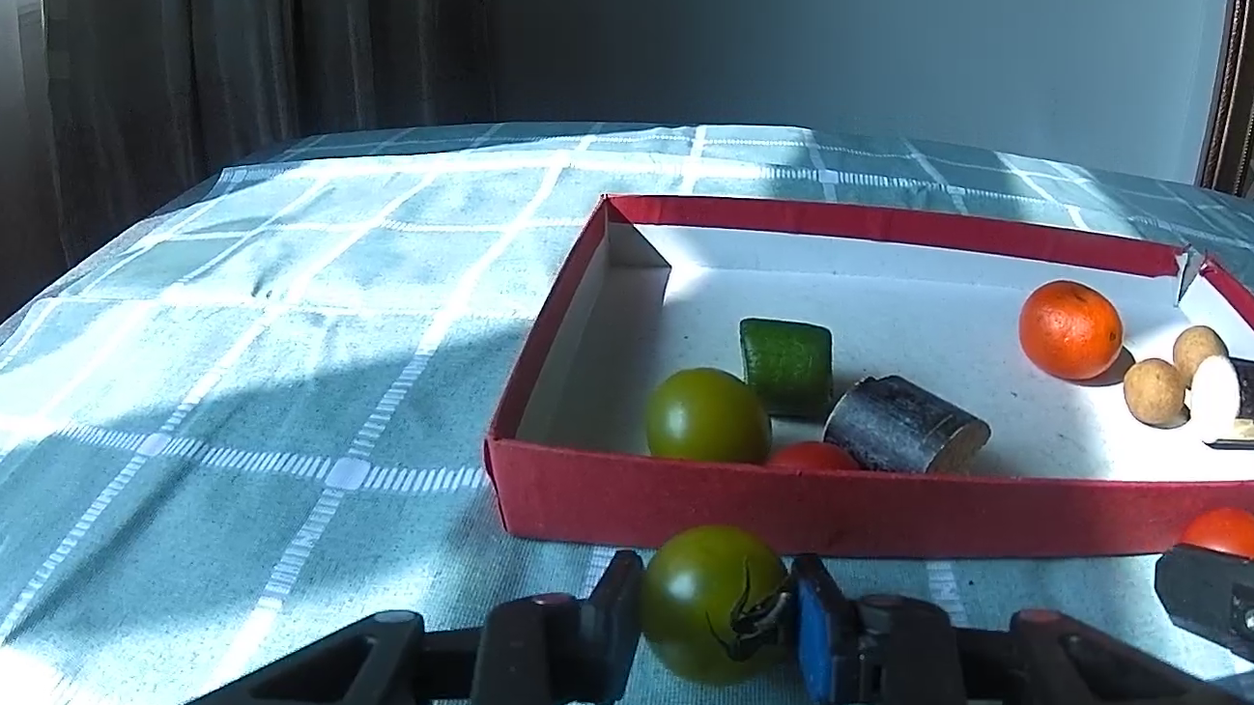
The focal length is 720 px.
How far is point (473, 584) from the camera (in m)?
0.172
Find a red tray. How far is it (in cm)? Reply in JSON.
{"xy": [838, 521], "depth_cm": 17.8}
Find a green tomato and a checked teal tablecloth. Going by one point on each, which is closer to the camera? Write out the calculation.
Green tomato: pixel (712, 612), depth ≈ 12.9 cm
Checked teal tablecloth: pixel (258, 361), depth ≈ 25.6 cm
Comparison: 12.9 < 25.6
Closer: green tomato
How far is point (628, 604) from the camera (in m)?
0.122
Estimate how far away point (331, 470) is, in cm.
20.6
